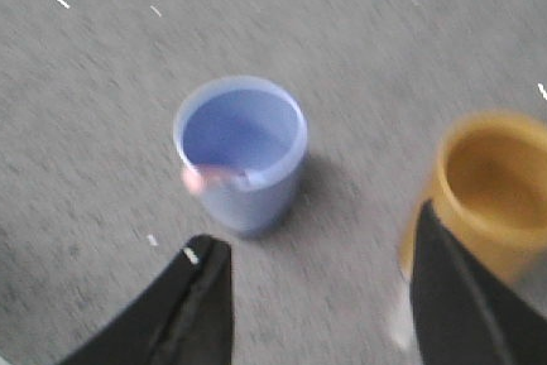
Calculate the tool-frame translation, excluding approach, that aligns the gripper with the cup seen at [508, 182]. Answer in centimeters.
12.4 cm to the right and 11.5 cm down
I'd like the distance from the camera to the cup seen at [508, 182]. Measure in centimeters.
39.9 cm
